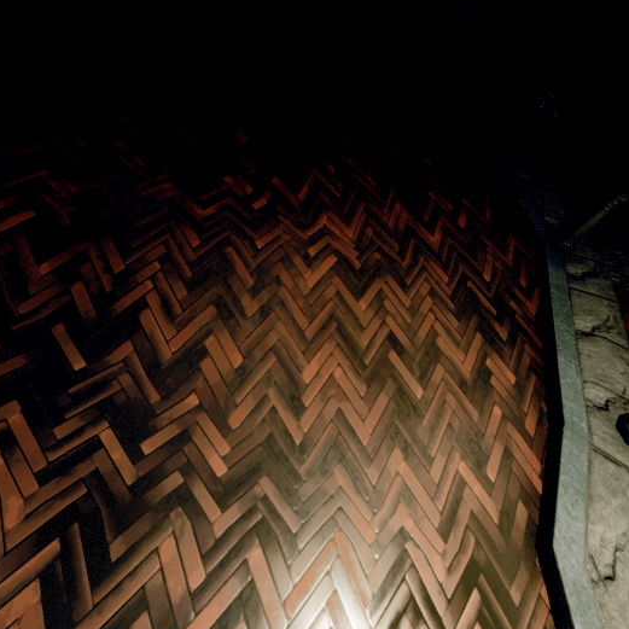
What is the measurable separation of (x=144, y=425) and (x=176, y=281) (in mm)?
1144

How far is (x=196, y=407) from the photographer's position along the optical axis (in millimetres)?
2626

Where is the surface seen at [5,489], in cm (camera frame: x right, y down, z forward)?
(-166, 94, 212)

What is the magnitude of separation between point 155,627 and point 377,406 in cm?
186

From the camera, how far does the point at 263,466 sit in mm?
2546

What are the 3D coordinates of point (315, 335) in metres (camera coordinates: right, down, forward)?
(0.01, 0.17, 3.20)

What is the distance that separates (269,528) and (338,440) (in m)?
0.72

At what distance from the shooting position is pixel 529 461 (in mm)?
3128

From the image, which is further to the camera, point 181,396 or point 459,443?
point 459,443

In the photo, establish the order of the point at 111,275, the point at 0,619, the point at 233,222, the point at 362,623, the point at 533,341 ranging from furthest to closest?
the point at 533,341 → the point at 233,222 → the point at 111,275 → the point at 362,623 → the point at 0,619

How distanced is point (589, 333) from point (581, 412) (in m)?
1.05

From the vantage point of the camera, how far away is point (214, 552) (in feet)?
7.31

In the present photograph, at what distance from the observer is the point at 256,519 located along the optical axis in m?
2.37

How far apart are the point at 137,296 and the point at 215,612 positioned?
2083mm

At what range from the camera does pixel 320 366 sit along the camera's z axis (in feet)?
10.0

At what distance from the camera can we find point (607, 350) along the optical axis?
3879mm

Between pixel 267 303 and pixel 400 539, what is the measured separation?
6.43 ft

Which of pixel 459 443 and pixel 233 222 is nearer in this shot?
pixel 459 443

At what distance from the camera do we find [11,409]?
91.5 inches

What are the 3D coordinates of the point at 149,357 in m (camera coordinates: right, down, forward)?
(-1.15, 0.30, 2.71)

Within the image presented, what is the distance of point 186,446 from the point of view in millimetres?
2482

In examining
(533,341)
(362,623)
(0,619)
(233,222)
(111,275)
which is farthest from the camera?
(533,341)

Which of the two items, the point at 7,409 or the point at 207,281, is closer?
the point at 7,409
